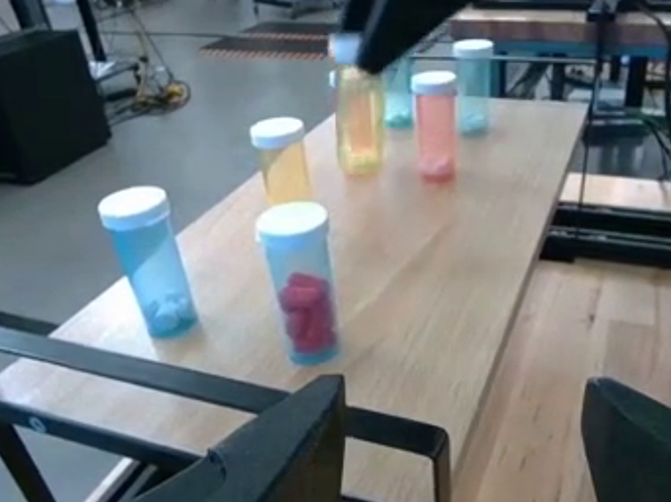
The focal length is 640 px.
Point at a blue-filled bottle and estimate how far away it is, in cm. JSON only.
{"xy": [132, 206], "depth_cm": 24.6}
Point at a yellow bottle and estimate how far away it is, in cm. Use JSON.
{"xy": [350, 89], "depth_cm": 38.3}
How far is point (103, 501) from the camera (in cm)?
35.9
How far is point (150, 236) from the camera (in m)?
0.25
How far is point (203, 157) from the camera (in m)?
2.88
